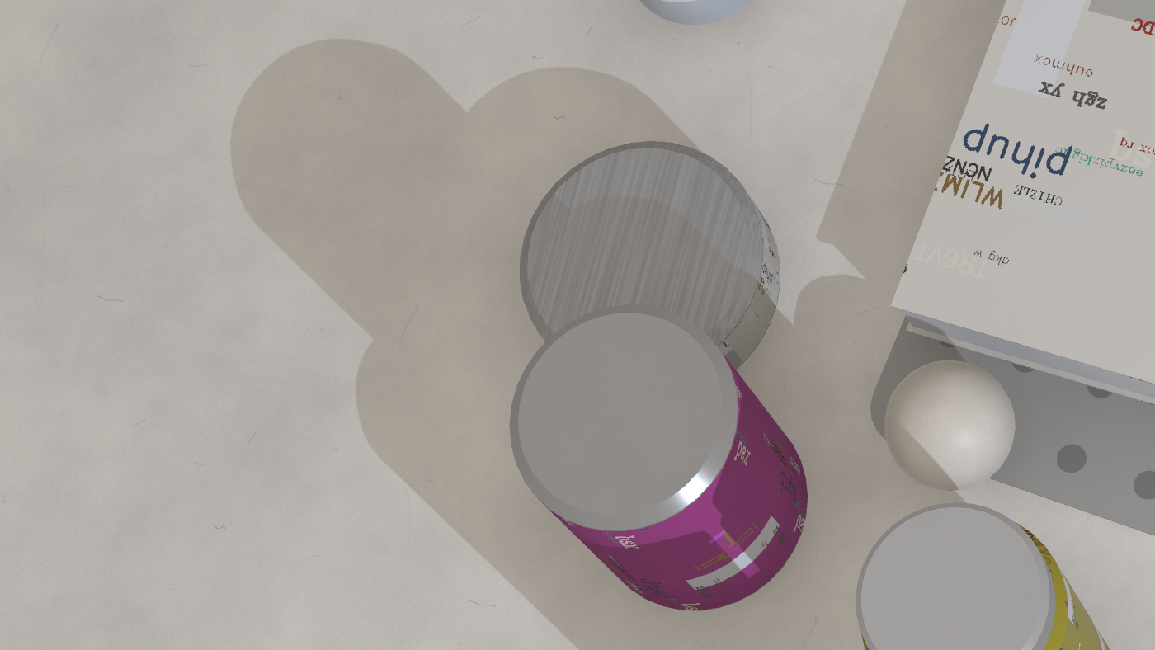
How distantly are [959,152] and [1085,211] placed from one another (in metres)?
0.048

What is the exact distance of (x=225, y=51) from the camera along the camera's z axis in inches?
57.51

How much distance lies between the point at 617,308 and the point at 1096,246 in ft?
0.545

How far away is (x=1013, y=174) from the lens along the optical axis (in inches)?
52.50

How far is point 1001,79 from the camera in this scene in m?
1.345

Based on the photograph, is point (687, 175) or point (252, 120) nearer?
point (687, 175)

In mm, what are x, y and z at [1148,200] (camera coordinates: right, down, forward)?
(187, -41, 1318)

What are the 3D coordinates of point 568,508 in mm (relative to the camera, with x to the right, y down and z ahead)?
(-3, 57, 1252)

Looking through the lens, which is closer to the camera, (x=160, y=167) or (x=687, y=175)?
(x=687, y=175)

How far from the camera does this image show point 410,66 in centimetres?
143.9

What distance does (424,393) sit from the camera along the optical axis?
1.397m

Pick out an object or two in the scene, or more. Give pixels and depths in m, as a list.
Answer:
- can (658, 457): 1.248 m

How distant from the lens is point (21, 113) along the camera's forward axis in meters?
1.476

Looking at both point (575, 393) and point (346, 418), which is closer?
point (575, 393)

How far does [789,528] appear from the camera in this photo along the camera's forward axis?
1326mm

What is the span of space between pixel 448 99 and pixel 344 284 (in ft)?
0.250

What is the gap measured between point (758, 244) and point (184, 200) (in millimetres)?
226

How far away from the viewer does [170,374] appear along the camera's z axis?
1426 millimetres
